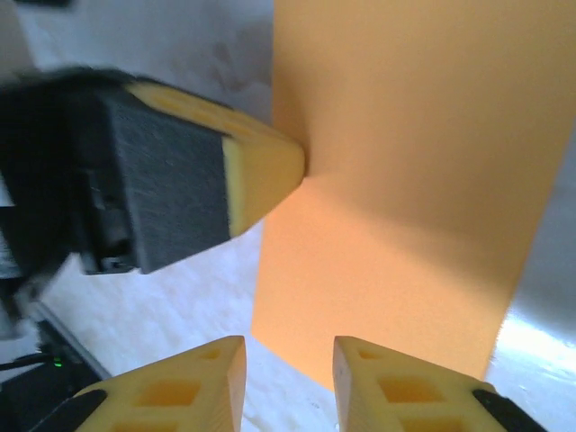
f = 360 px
Figure out whether the surface at 402,28 or the surface at 132,62 is nearer the camera.
Answer:
The surface at 402,28.
I'd like the distance from the camera to the surface at 34,369.
Answer:
380 mm.
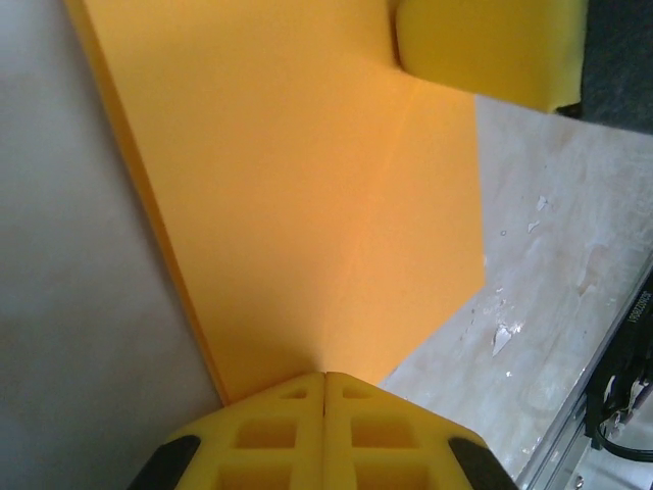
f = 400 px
Figure out whether the surface at 408,147 or the surface at 515,262 is nearer the camera.
Answer:
The surface at 408,147.
I'd like the distance from the camera to the surface at 253,37.
Answer:
67 mm.
